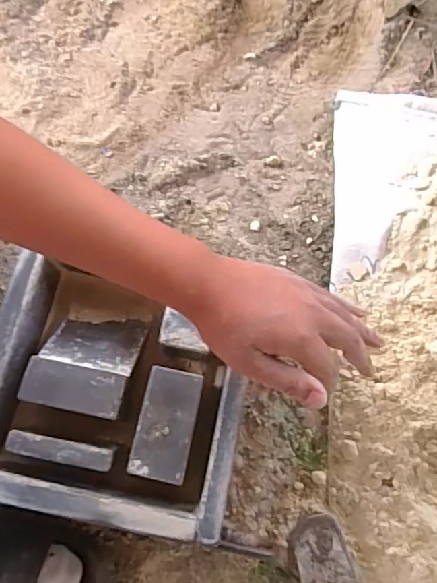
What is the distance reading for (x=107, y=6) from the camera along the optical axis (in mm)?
692

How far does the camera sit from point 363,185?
1.989 ft

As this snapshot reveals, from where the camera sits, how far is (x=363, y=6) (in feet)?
2.185

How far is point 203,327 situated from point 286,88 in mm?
440

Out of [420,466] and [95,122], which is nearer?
[420,466]

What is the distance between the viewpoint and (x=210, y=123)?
0.638m

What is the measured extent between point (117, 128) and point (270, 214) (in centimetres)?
24.5

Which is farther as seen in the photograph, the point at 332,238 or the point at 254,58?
the point at 254,58

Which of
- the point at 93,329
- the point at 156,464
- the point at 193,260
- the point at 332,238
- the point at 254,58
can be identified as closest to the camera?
the point at 193,260

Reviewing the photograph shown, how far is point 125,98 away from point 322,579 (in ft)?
2.037

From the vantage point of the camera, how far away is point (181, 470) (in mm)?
422

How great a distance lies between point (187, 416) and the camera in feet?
1.423

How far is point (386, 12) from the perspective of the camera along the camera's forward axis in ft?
2.148

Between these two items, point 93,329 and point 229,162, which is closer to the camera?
point 93,329

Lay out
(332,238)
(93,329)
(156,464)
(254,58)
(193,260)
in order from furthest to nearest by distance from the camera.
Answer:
(254,58)
(332,238)
(93,329)
(156,464)
(193,260)

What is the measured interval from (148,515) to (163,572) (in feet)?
0.472

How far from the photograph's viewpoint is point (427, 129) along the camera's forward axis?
61.2cm

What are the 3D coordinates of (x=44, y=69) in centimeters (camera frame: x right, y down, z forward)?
(-25.3, -32.4, 66.2)

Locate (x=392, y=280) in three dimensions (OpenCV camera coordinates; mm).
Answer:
(207, -16, 567)

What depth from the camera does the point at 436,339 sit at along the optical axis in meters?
0.533

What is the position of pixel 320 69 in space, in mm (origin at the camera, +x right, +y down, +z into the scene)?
(147, -322, 664)

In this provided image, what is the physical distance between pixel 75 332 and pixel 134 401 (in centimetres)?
9.4

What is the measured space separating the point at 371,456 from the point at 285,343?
23.9 centimetres
